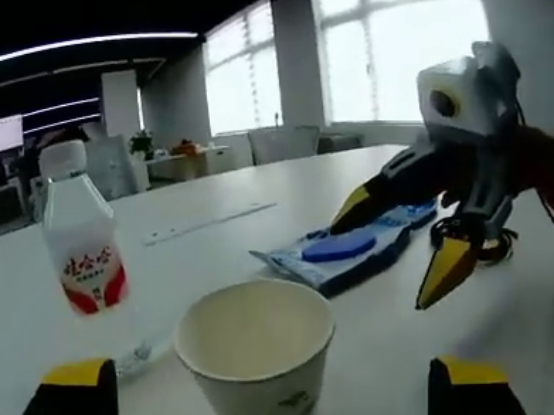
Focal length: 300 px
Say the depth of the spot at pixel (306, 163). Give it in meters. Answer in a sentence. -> The spot at pixel (306, 163) sits about 1.21 m away.
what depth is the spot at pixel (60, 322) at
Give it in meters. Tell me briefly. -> Depth: 0.25 m.
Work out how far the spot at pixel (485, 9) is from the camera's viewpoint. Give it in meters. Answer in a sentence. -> The spot at pixel (485, 9) sits about 1.46 m away.
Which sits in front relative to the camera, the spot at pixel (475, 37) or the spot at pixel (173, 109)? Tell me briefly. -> The spot at pixel (475, 37), by the look of it.
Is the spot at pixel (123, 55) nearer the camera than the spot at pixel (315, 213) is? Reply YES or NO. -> NO
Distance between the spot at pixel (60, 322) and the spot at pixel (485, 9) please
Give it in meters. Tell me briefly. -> About 2.69 m apart.
